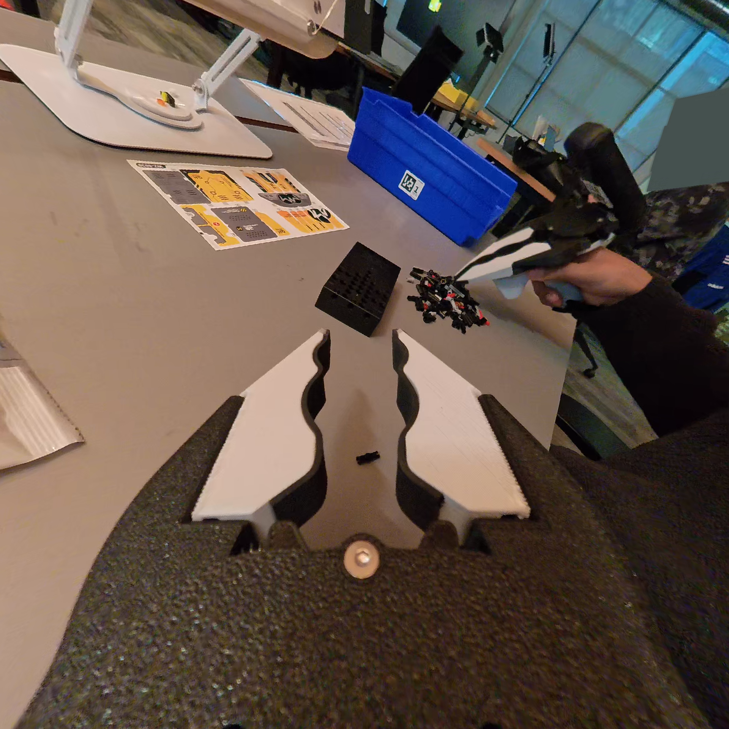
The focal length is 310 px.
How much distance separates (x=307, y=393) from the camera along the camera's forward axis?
0.313 feet

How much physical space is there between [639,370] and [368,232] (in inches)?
14.63

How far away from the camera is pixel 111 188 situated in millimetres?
250

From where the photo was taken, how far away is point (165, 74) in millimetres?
428

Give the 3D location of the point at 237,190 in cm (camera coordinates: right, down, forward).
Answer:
(-13.8, -18.9, 33.2)

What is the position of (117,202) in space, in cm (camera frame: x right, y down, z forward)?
(-19.6, -12.9, 24.3)

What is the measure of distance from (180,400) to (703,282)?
101.53 inches

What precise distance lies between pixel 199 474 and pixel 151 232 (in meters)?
0.25

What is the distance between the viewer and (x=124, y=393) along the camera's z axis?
162 mm

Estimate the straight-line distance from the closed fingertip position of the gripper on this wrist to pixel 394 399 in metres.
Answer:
0.11

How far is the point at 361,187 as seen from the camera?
1.665 ft

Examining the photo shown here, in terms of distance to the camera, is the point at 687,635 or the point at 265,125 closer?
the point at 687,635

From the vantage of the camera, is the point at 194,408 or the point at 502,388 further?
the point at 502,388

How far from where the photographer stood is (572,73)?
4782 millimetres

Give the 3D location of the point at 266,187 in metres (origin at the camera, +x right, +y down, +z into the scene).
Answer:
(-0.117, -0.211, 0.365)

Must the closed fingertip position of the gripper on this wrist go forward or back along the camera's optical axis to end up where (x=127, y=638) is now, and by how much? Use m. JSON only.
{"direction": "back", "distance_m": 0.109}

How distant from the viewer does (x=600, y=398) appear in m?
2.15

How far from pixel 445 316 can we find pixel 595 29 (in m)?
7.15

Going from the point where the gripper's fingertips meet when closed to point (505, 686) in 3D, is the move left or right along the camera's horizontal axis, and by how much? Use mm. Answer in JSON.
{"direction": "right", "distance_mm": 18}

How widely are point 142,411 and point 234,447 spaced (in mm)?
119

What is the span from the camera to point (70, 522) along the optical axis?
124 millimetres

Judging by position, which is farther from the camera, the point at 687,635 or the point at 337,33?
the point at 337,33

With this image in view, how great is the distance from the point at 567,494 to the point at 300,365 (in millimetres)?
83

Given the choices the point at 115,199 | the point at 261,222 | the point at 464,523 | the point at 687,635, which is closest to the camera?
the point at 464,523

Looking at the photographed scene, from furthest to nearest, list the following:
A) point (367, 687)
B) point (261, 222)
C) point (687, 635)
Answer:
point (261, 222)
point (687, 635)
point (367, 687)

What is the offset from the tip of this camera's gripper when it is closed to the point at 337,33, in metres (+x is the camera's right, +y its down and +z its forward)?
(-0.031, -0.364, 0.198)

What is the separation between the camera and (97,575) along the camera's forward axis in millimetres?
54
